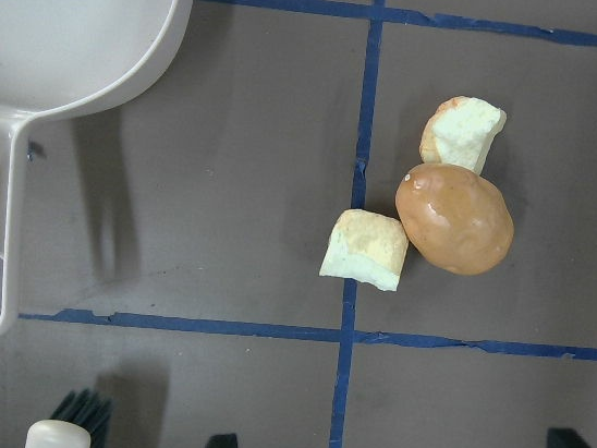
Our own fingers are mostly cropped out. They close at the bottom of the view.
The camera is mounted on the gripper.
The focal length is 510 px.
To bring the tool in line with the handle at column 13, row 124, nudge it left.
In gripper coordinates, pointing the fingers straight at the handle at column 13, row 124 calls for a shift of 212 millimeters left and 122 millimeters up.
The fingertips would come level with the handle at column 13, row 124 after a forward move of 151 millimeters.
